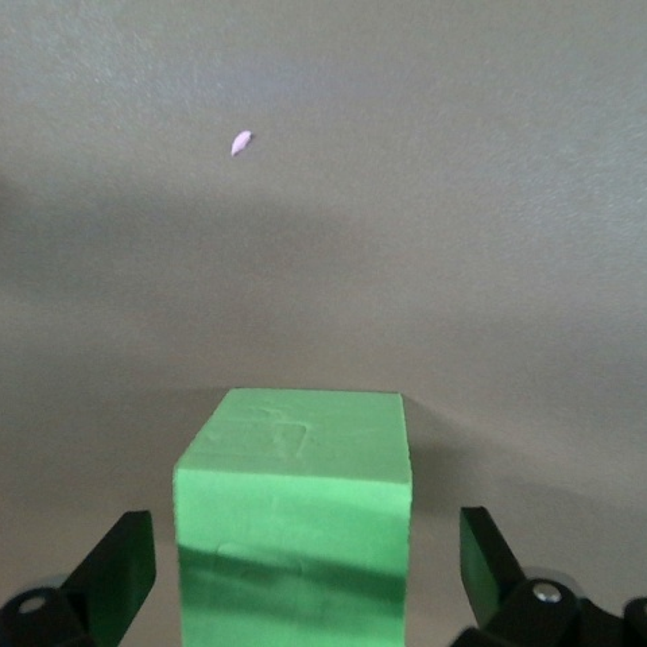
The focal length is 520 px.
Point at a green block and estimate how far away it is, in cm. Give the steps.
Position in the image: (293, 481)
Edges: (175, 518), (409, 518)
Apparent span = 409 − 175 = 234 px
Real span ≈ 5.4 cm
Distance = focal length × real span / apparent span = 520 × 5.4 / 234 = 12.0 cm
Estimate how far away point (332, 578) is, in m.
0.122
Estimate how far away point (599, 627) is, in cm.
10.1
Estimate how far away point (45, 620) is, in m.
0.097
